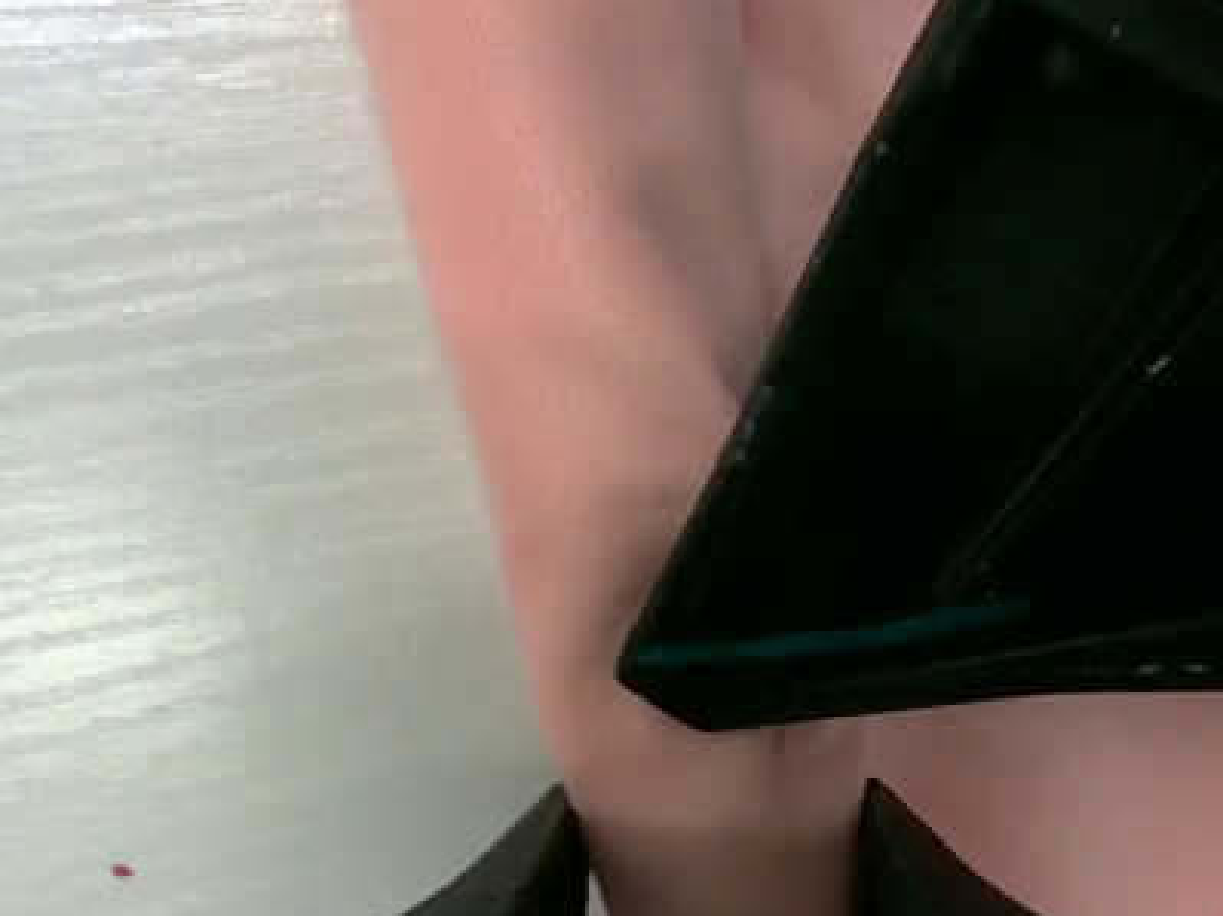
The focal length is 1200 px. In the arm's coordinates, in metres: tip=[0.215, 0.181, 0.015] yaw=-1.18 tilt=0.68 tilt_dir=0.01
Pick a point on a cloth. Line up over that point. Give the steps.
Cloth: pixel (629, 87)
Spot straight below the gripper: (714, 801)
Offset right in the image ~ -0.010 m
Offset up in the image ~ 0.082 m
Image right, in the arm's axes = (cos(yaw), sin(yaw)) = (cos(-1.18), sin(-1.18)) = (0.381, -0.925)
Image up, in the arm's axes = (-sin(yaw), cos(yaw)) = (0.925, 0.381)
Move = offset right * image right + offset up * image up = -0.010 * (0.381, -0.925) + 0.082 * (0.925, 0.381) = (0.072, 0.040) m
Goal = tip + move = (0.215, 0.181) + (0.072, 0.040) = (0.287, 0.221) m
Length of the move = sqrt(0.072**2 + 0.040**2) = 0.082 m
Lined up before moving (within 0.02 m)? 0.082 >= 0.02, so no
